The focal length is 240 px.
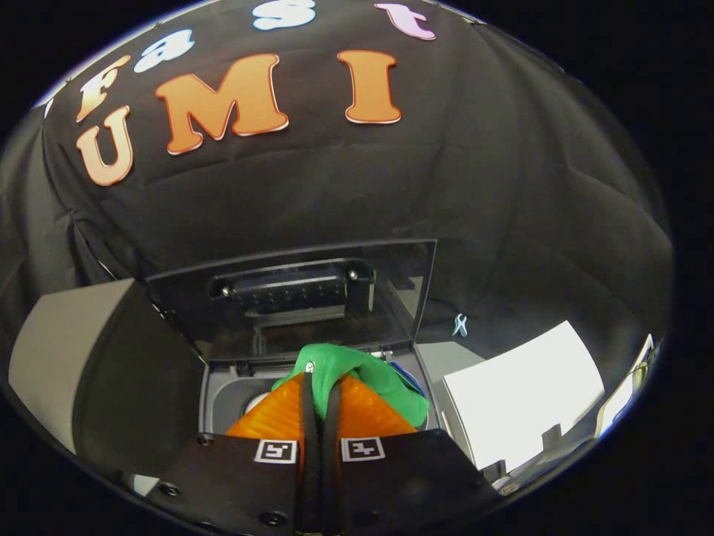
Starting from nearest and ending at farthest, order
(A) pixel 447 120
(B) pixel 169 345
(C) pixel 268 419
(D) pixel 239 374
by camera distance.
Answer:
(C) pixel 268 419 → (B) pixel 169 345 → (D) pixel 239 374 → (A) pixel 447 120

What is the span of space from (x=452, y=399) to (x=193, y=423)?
54.2cm

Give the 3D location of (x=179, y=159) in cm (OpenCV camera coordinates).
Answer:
(-52.4, -39.3, 50.7)

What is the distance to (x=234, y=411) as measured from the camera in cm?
30.7

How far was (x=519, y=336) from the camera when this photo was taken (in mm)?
1106

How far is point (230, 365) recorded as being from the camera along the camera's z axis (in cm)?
35.4

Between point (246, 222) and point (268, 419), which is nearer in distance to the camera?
point (268, 419)

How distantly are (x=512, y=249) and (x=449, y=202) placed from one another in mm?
411

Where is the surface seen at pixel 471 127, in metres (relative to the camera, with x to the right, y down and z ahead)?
(0.431, -0.561, 0.627)

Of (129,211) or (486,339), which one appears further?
(486,339)

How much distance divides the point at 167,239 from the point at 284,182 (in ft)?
1.657

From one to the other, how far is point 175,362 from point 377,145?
0.792 metres

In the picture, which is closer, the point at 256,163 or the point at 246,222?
the point at 256,163

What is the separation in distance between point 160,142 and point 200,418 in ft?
2.739

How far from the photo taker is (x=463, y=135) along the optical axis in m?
0.647

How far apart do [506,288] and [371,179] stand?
2.898 ft

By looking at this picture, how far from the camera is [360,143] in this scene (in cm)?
63.1

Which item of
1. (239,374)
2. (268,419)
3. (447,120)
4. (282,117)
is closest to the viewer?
(268,419)

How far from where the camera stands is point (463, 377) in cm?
50.3

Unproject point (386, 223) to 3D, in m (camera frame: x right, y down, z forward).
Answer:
(0.106, -0.178, 0.831)

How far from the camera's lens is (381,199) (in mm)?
767

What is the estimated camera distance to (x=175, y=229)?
25.92 inches

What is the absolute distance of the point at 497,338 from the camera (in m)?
1.186
